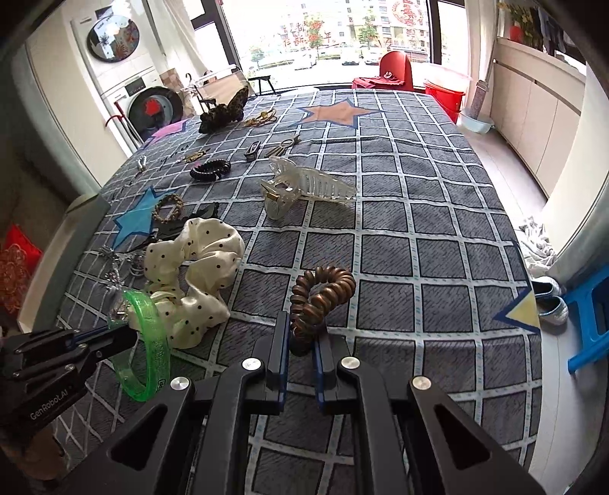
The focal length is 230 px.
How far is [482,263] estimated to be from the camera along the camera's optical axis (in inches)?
5.44

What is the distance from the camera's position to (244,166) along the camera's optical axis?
0.891ft

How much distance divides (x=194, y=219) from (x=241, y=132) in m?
0.251

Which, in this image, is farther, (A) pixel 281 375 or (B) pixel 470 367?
(B) pixel 470 367

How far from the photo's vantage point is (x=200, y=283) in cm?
15.3

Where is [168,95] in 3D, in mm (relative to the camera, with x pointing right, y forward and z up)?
(-1028, 1298, 1312)

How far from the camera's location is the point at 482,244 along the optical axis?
5.78 inches

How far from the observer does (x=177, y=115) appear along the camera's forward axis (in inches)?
58.40

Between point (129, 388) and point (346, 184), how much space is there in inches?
9.72

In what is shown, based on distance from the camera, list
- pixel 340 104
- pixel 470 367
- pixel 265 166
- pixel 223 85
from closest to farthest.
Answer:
pixel 470 367, pixel 265 166, pixel 340 104, pixel 223 85

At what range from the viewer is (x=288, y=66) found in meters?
1.568

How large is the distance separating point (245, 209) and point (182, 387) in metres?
0.184

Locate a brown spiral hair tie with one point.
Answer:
(319, 293)

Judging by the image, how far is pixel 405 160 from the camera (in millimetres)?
220

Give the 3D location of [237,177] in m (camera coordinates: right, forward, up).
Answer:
(-0.071, 0.257, 0.097)

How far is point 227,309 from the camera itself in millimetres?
154

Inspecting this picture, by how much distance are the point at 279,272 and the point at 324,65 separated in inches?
88.13

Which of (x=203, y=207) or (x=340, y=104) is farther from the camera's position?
(x=340, y=104)
